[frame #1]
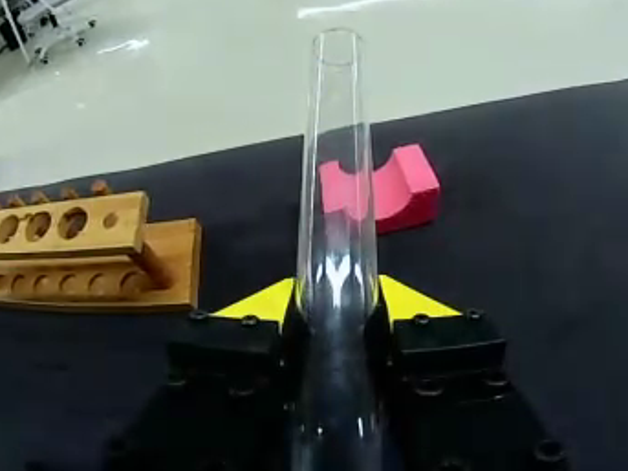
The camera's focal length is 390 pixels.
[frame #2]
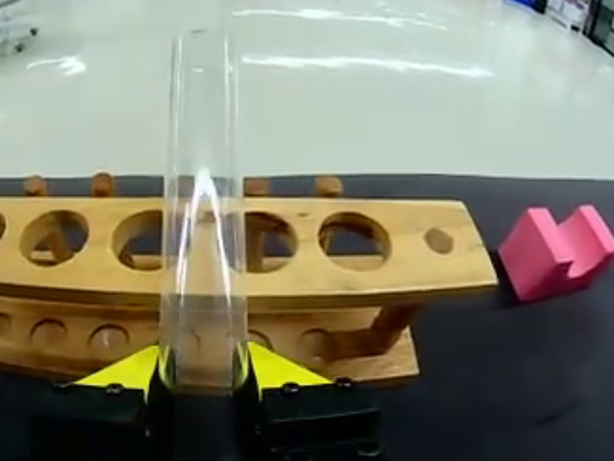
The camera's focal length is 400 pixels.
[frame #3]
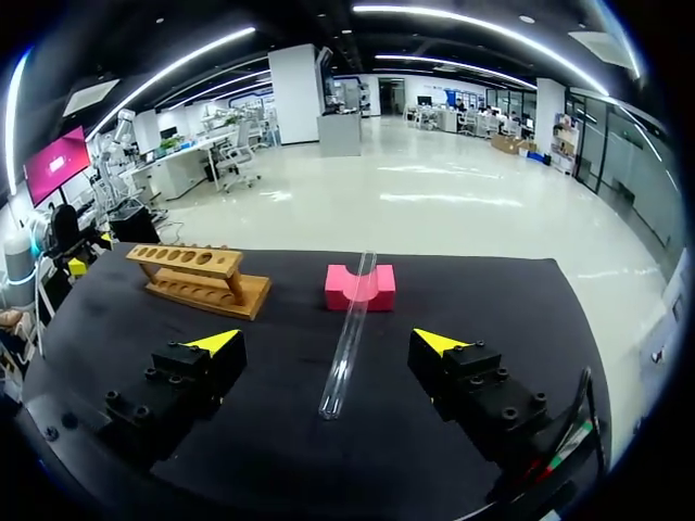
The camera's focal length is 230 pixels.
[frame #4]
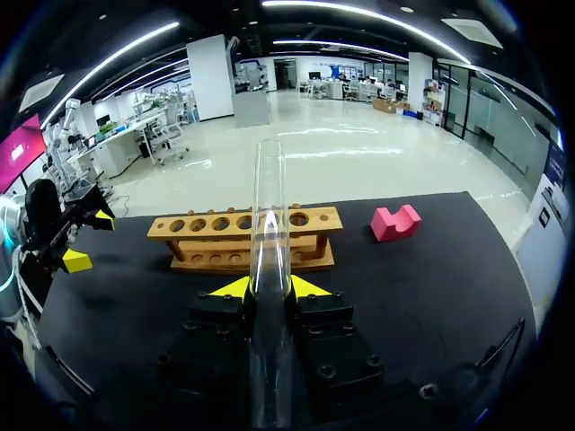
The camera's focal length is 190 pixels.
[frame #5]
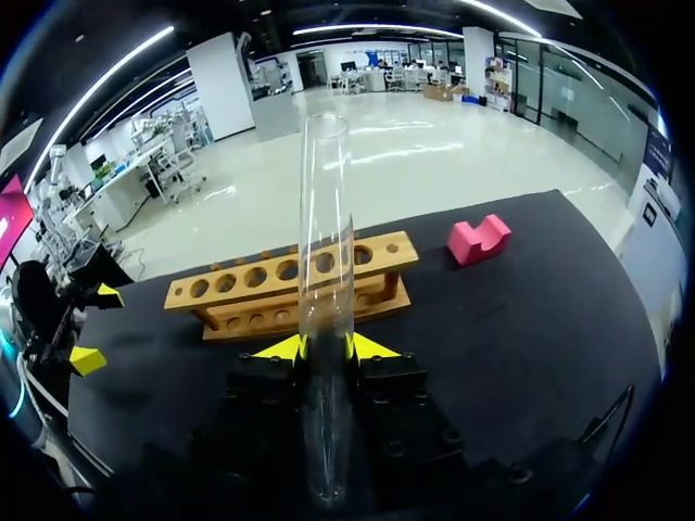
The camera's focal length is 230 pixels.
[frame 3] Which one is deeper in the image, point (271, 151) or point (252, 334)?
Point (271, 151) is deeper.

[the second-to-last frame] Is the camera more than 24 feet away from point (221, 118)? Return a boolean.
false

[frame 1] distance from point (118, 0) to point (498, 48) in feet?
My estimate is 10.3 feet.

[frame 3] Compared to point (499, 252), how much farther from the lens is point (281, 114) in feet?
About 9.3 feet.

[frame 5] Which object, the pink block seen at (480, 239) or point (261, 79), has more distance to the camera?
Probably point (261, 79).

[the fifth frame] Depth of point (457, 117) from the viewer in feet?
Roughly 10.8 feet.

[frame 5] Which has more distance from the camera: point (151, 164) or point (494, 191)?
The more distant is point (151, 164).

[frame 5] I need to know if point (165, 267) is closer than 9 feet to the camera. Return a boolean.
true

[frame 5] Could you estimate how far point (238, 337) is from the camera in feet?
Estimated at 0.7 feet.

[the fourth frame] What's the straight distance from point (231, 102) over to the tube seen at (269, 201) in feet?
Estimated: 16.6 feet.

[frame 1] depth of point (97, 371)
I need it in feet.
Its depth is about 0.7 feet.

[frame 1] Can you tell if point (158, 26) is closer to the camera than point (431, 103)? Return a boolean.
false

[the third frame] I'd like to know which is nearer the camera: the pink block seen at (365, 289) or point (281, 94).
The pink block seen at (365, 289) is closest.

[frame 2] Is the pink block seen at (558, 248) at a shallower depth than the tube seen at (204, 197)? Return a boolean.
false

